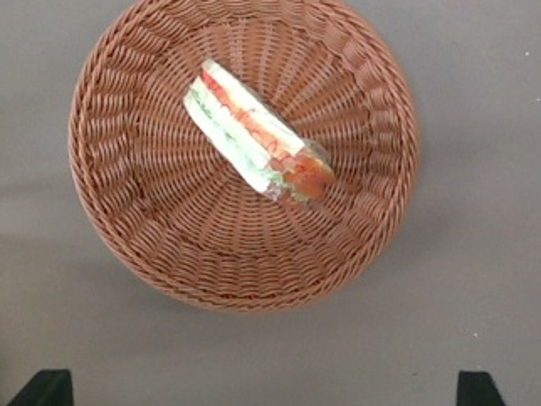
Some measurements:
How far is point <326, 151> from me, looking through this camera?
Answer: 584 millimeters.
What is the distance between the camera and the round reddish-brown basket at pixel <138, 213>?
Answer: 606 millimeters.
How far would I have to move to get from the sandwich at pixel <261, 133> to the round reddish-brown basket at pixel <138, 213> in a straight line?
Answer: 174 millimeters.
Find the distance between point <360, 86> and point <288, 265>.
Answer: 174 millimeters.
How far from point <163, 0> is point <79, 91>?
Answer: 102 millimeters.
